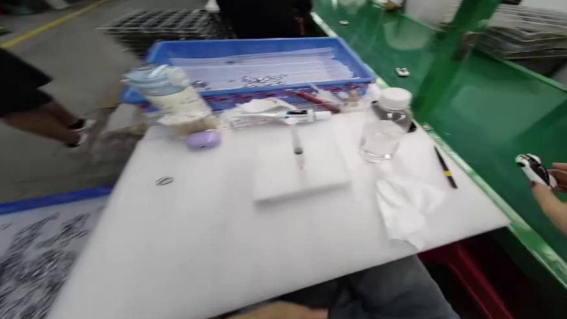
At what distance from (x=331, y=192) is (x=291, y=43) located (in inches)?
28.03

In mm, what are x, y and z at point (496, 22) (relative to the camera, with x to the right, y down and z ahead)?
(777, -681, 518)

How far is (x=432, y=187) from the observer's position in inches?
12.06

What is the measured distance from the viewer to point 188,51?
0.72 metres

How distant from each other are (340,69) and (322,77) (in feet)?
0.31

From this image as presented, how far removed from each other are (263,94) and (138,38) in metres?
1.05

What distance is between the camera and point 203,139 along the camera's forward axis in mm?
472

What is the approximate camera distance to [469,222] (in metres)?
0.27

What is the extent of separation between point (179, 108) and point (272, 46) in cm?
48.8

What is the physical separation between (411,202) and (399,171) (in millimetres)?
74

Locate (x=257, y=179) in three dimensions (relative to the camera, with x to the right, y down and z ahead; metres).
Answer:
(-0.036, 0.041, 0.363)

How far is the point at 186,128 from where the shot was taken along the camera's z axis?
459 mm

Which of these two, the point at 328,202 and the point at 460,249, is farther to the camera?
the point at 460,249

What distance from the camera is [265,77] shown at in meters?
0.64

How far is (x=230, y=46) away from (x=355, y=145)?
2.104 ft

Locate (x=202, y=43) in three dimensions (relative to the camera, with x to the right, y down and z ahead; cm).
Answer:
(-24.8, -49.1, 71.7)

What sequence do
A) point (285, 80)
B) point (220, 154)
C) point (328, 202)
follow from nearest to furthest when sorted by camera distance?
point (328, 202) < point (220, 154) < point (285, 80)

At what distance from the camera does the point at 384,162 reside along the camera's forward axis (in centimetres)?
35.6

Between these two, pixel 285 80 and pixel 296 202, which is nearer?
pixel 296 202

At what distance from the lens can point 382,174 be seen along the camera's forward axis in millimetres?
338

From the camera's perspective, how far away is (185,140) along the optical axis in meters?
0.49

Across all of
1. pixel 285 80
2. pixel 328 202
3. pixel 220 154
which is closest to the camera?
pixel 328 202
